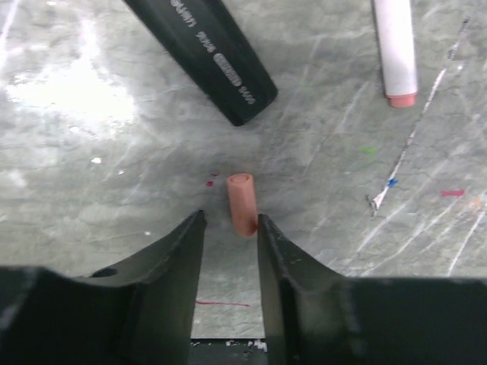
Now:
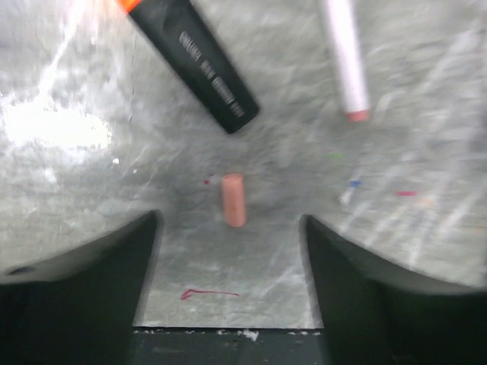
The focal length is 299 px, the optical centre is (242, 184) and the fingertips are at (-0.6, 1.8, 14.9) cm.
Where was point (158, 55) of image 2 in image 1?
[141, 23]
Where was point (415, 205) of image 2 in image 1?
[463, 206]
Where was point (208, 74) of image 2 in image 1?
[207, 47]
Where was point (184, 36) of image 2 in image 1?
out of view
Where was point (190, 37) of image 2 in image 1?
[181, 1]
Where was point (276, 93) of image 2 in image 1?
[298, 71]
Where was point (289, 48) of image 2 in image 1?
[315, 11]
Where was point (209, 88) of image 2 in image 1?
[209, 67]
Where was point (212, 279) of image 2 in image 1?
[219, 290]
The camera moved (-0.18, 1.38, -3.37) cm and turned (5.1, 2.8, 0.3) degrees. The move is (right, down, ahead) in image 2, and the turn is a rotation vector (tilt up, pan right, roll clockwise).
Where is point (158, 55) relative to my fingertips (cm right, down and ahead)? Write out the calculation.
Match in image 1: (141, 23)
Lens distortion: small
Without the rotation = (141, 23) rotated by (-5.1, -2.8, -0.3) degrees = (128, 54)
Shift in x = 128 - 158 = -30 px
Pixels from centre = 128 - 242 = -114 px
Depth = (focal length * move right - pixels from centre * move ahead) / shift = (299 * (-0.18) - (-114) * (-3.37)) / (-30) = (-53.82 - 384.18) / (-30) = -438 / (-30) = 14.6 cm
Right of the camera = (x - centre x) * depth / focal length = (158 - 242) * 14.6 / 299 = -4.1 cm
Down from the camera = (y - centre y) * depth / focal length = (55 - 184) * 14.6 / 299 = -6.3 cm
From the fingertips = (right, down, depth) - fingertips = (-4.1, -6.3, 14.6) - (-0.6, 1.8, 14.9) = (-3.5, -8.1, -0.3) cm
Between the fingers? no
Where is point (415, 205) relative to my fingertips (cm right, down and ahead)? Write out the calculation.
Match in image 1: (463, 206)
Lens distortion: small
Without the rotation = (463, 206) rotated by (-5.1, -2.8, -0.3) degrees = (443, 231)
Shift in x = 443 - 415 = 28 px
Pixels from centre = 443 - 242 = 201 px
Depth = (focal length * move right - pixels from centre * move ahead) / shift = (299 * (-0.18) - 201 * (-3.37)) / 28 = (-53.82 - (-677.37)) / 28 = 623.55 / 28 = 22.3 cm
Right of the camera ≈ 13.1 cm
Down from the camera ≈ 1.6 cm
From the fingertips = (right, down, depth) - fingertips = (13.1, 1.6, 22.3) - (-0.6, 1.8, 14.9) = (13.7, -0.2, 7.4) cm
Between the fingers? no
